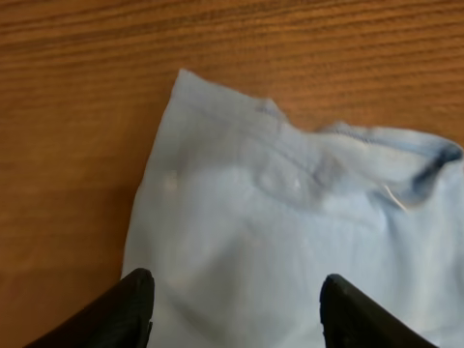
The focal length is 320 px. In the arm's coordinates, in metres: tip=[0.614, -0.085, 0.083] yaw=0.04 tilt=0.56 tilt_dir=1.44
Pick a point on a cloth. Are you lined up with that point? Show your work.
Cloth: pixel (275, 206)
Where the gripper would land: (223, 248)
Error right in the image ≈ 0.030 m
Error up in the image ≈ 0.024 m
Image right, in the arm's axes = (cos(yaw), sin(yaw)) = (cos(0.04), sin(0.04)) = (0.999, 0.040)
Image up, in the arm's axes = (-sin(yaw), cos(yaw)) = (-0.040, 0.999)
Move = error right * image right + error up * image up = 0.030 * (0.999, 0.040) + 0.024 * (-0.040, 0.999) = (0.029, 0.025) m
New position = tip + move = (0.614, -0.085) + (0.029, 0.025) = (0.643, -0.060) m
Distance to move = sqrt(0.029^2 + 0.025^2) = 0.038 m
Lined up (within 0.02 m)? 0.038 >= 0.02, so no
